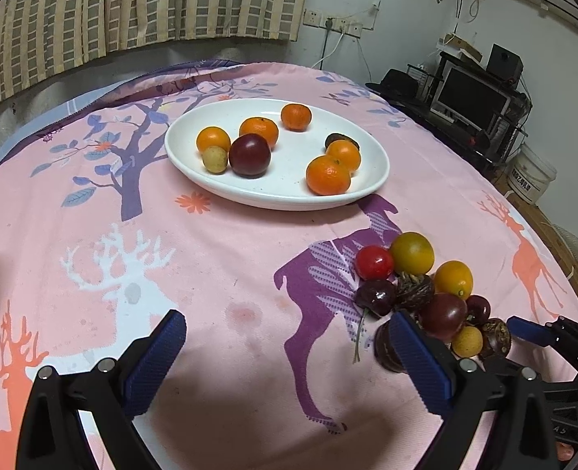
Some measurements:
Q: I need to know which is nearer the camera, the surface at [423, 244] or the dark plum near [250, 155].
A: The surface at [423, 244], I think.
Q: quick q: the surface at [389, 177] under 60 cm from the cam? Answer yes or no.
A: yes
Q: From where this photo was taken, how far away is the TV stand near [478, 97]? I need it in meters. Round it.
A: 0.96 m.
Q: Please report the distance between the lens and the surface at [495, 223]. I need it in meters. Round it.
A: I'd estimate 0.28 m.
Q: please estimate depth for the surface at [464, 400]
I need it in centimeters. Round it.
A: Around 5 cm.
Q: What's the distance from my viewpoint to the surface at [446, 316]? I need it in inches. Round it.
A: Close to 5 in.
